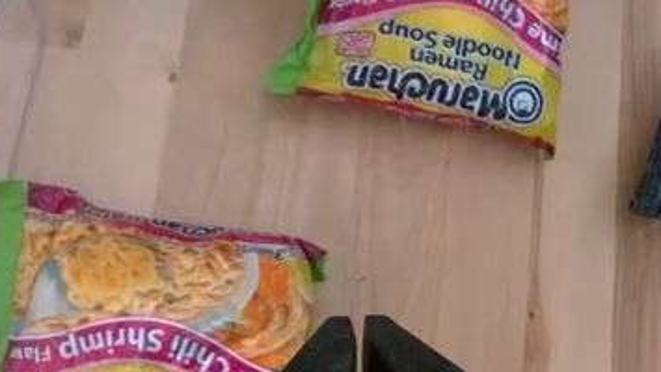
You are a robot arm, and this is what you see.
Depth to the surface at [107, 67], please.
11 inches.
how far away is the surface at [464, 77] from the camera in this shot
11 inches.
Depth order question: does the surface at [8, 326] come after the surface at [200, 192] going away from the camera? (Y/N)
N.
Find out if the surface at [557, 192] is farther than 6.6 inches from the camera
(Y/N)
Y.
